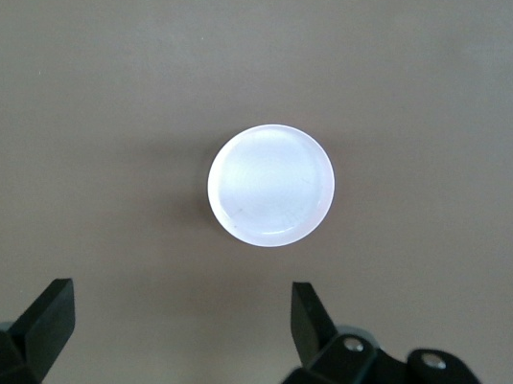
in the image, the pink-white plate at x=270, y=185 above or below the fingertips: Above
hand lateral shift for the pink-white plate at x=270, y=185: Right by 10.5 cm
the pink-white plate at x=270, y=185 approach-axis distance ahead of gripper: 39.2 cm
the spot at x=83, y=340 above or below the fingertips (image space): Below
